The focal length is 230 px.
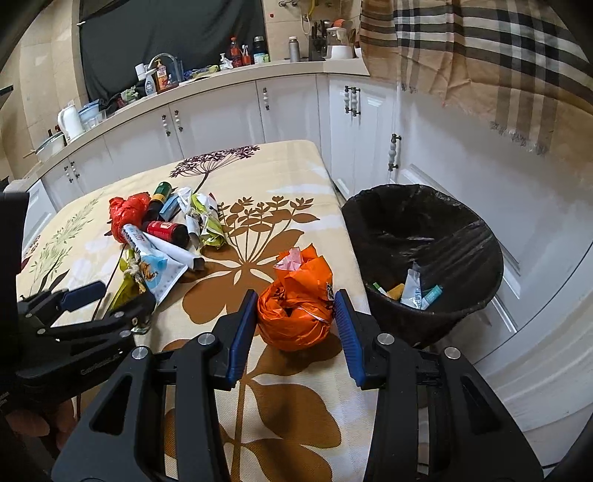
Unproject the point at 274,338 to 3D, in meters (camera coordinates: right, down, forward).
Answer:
(-0.012, 0.050, 0.107)

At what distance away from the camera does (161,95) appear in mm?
776

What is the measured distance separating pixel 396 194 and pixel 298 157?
0.643 feet

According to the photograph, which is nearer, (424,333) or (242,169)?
(424,333)

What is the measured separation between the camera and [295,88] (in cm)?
93.7

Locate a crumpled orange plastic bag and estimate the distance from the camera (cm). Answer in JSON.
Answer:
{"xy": [297, 308], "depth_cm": 11.1}

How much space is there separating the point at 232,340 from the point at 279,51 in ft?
5.619

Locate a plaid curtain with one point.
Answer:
(482,56)

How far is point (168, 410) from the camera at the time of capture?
95mm

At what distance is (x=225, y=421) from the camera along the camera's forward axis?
0.313ft

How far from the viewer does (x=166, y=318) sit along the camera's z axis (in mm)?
150

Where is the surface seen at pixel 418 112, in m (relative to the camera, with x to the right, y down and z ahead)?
(0.299, -0.315, 0.445)

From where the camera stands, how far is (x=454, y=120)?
13.52 inches

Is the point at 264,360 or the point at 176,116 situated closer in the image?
the point at 264,360

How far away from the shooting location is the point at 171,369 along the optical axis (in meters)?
0.063

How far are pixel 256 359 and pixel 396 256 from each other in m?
0.356

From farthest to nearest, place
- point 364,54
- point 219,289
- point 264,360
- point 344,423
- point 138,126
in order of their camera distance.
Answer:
point 138,126
point 364,54
point 219,289
point 264,360
point 344,423

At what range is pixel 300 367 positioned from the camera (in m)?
0.120

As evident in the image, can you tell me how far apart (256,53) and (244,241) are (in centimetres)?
165.2

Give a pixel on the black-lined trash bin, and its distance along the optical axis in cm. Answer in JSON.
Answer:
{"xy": [460, 223], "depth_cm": 33.5}
